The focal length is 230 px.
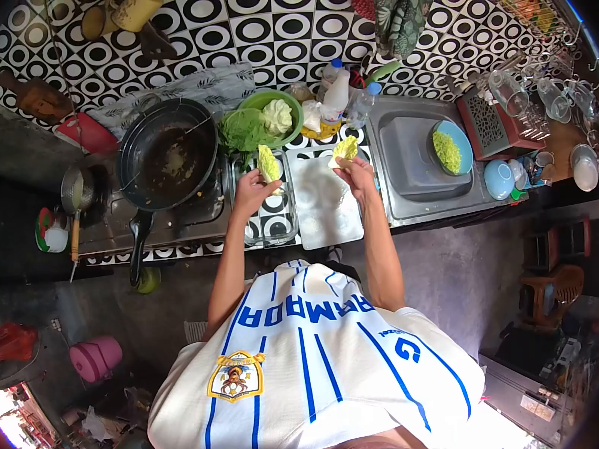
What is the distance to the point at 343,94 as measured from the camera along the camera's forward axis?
22.53 inches

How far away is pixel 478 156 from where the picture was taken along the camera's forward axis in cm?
75.8

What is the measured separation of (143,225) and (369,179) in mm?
550

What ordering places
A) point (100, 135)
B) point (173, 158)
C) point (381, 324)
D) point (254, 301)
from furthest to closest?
1. point (100, 135)
2. point (173, 158)
3. point (254, 301)
4. point (381, 324)

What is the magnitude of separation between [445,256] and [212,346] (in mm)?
1922

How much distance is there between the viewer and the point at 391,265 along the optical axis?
0.474 meters

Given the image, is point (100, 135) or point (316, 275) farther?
point (100, 135)

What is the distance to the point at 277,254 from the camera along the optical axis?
4.839 feet

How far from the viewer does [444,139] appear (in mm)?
676

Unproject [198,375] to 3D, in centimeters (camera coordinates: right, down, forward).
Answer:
(-11.3, 17.7, 20.5)

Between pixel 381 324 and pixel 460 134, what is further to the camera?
pixel 460 134

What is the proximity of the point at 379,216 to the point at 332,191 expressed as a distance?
265 millimetres

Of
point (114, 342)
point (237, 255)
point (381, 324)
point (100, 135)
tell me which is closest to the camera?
point (381, 324)

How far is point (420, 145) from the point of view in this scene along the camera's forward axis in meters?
0.728

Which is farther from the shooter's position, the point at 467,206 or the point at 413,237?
the point at 413,237

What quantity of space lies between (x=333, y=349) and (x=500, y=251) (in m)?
2.802

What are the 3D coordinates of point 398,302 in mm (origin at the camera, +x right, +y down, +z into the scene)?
(208, 164, 433)

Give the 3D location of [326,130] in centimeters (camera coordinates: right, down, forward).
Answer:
(9.5, -32.3, 74.7)

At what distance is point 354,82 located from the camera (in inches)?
23.67

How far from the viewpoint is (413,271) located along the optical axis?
63.70 inches

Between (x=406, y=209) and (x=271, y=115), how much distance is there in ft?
1.868

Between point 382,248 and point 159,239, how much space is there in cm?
68.9

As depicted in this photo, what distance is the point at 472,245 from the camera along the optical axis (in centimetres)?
169.2
